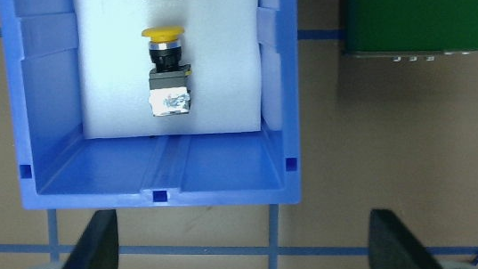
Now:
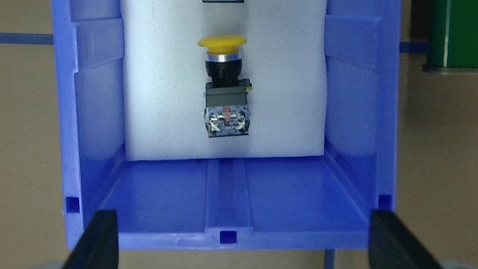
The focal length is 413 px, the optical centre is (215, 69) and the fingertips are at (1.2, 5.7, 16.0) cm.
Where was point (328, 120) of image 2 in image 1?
[263, 100]
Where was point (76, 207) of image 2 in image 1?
[29, 174]
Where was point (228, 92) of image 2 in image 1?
[169, 76]
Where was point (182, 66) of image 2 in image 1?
[133, 54]
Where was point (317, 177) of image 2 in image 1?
[250, 148]
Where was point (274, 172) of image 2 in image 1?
[214, 145]
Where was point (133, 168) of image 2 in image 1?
[91, 145]
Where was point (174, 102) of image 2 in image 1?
[126, 87]
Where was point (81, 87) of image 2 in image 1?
[29, 73]
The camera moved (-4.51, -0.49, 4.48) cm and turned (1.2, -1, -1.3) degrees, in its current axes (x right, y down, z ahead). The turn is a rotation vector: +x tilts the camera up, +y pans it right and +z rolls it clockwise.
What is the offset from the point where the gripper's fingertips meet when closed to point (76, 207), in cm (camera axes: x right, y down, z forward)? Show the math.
Match in image 1: (29, 174)
Lens distortion: small
Without the rotation = (29, 174) rotated by (-1.2, 1, 1.3) degrees = (34, 178)
Disparity in x = 34 - 76 = -42 px
Pixels from centre = 34 - 215 = -181 px
Depth = (focal length * move right - pixels from centre * move ahead) / disparity = (413 * (-4.51) - (-181) * 4.48) / (-42) = (-1862.63 - (-810.88)) / (-42) = -1051.75 / (-42) = 25.0 cm
Right of the camera = (x - centre x) * depth / focal length = (76 - 215) * 25.0 / 413 = -8.4 cm
Down from the camera = (y - centre y) * depth / focal length = (207 - 69) * 25.0 / 413 = 8.4 cm
Offset = (right, down, depth) - fingertips = (-8.4, 8.4, 25.0) - (1.2, 5.7, 16.0) = (-9.6, 2.7, 9.0) cm
Between the fingers? no
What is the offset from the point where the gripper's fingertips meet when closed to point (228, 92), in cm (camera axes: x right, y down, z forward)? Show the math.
Match in image 1: (169, 76)
Lens distortion: small
Without the rotation = (169, 76) rotated by (-1.2, 1, 1.3) degrees = (176, 84)
Disparity in x = 176 - 228 = -52 px
Pixels from centre = 176 - 215 = -39 px
Depth = (focal length * move right - pixels from centre * move ahead) / disparity = (413 * (-4.51) - (-39) * 4.48) / (-52) = (-1862.63 - (-174.72)) / (-52) = -1687.91 / (-52) = 32.5 cm
Right of the camera = (x - centre x) * depth / focal length = (228 - 215) * 32.5 / 413 = 1.0 cm
Down from the camera = (y - centre y) * depth / focal length = (92 - 69) * 32.5 / 413 = 1.8 cm
Offset = (right, down, depth) - fingertips = (1.0, 1.8, 32.5) - (1.2, 5.7, 16.0) = (-0.2, -3.9, 16.5) cm
Between the fingers? no
